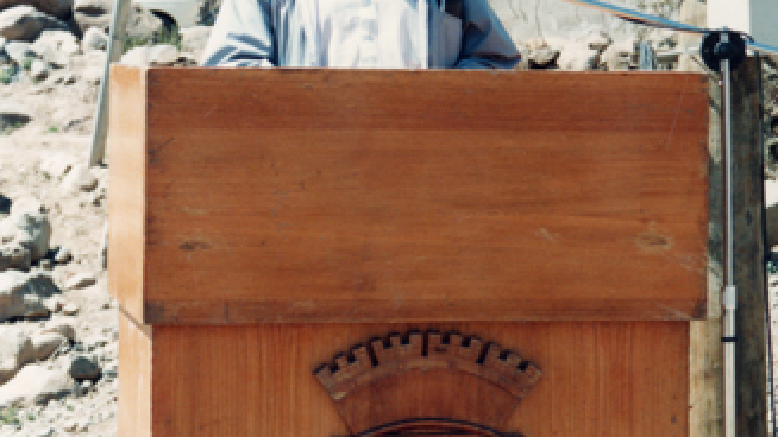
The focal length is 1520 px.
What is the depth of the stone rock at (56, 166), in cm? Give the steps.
Edge pixels: (40, 162), (77, 162)
Physical size: about 22.4 cm
Size in pixels = 77 - 40 = 37 px
Distance from the camera = focal length * physical size / size in pixels = 1520 * 22.4 / 37 = 920.2 cm
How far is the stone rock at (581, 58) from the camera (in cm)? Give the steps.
Edge pixels: (557, 58), (599, 58)
Physical size: about 29.8 cm
Size in pixels = 599 - 557 = 42 px
Distance from the camera = focal length * physical size / size in pixels = 1520 * 29.8 / 42 = 1078.5 cm
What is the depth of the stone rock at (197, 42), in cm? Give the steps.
Edge pixels: (199, 25), (199, 64)
Physical size: about 34.4 cm
Size in pixels = 64 - 25 = 39 px
Distance from the camera = focal length * physical size / size in pixels = 1520 * 34.4 / 39 = 1340.7 cm
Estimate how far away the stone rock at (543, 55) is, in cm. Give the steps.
Edge pixels: (521, 53), (560, 53)
Physical size: about 24.9 cm
Size in pixels = 560 - 521 = 39 px
Distance from the camera = focal length * physical size / size in pixels = 1520 * 24.9 / 39 = 970.5 cm
